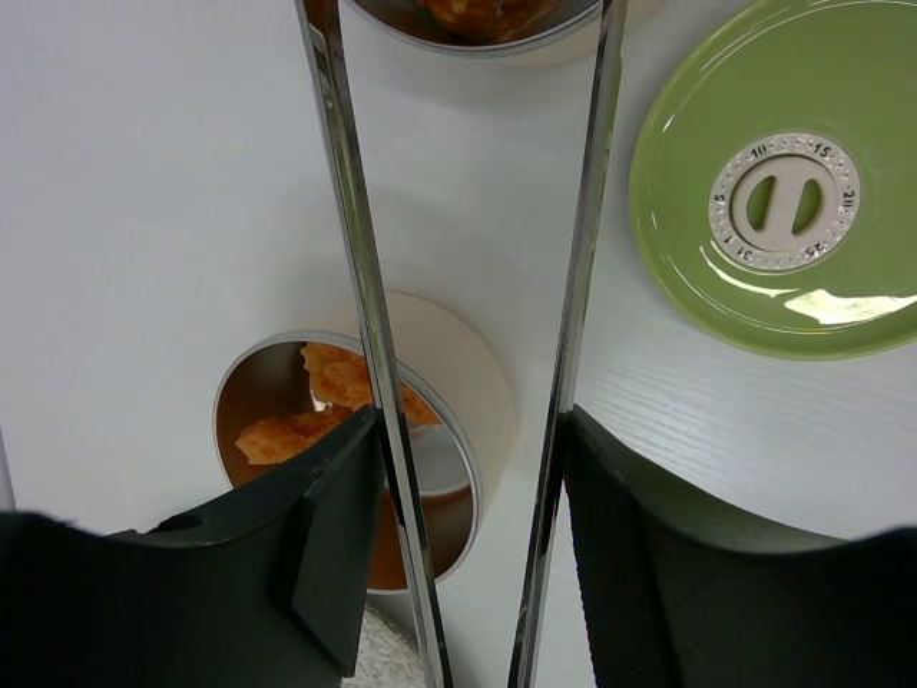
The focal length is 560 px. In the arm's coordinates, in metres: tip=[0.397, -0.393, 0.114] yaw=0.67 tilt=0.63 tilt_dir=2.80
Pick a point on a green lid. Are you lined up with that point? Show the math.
Green lid: at (775, 168)
Spot straight below the gripper: (551, 320)
Offset right in the image ≈ 0.071 m
Offset up in the image ≈ 0.060 m
Image right, in the arm's axes = (cos(yaw), sin(yaw)) = (cos(0.67), sin(0.67)) = (0.784, 0.621)
Image up, in the arm's axes = (-sin(yaw), cos(yaw)) = (-0.621, 0.784)
Move = offset right · image right + offset up · image up = 0.071 · (0.784, 0.621) + 0.060 · (-0.621, 0.784) = (0.018, 0.091) m
Goal = tip + move = (0.397, -0.393) + (0.018, 0.091) = (0.415, -0.302) m
Length of the move = √(0.018² + 0.091²) = 0.093 m
Lined up (within 0.02 m)? 0.093 ≥ 0.02, so no
